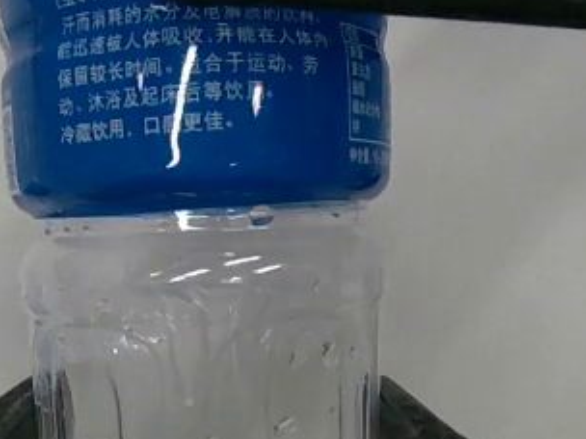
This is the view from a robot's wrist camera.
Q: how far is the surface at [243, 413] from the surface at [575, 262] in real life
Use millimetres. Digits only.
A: 256
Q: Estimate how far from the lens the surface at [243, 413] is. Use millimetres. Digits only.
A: 123
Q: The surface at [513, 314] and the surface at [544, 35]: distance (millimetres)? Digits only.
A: 149
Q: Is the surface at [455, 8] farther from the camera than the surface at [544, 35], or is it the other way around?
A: surface at [544, 35]
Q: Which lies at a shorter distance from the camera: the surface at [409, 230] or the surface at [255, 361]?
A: surface at [255, 361]
